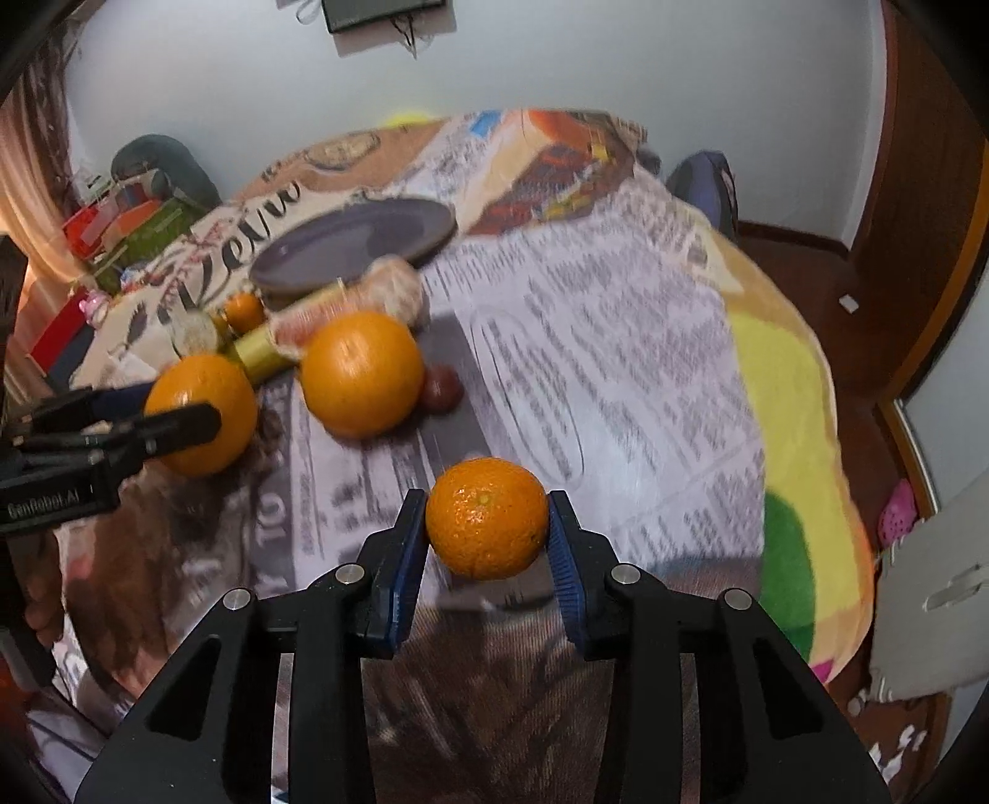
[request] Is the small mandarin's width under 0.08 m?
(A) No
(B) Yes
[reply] (B)
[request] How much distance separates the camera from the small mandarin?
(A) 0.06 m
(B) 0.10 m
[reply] (B)
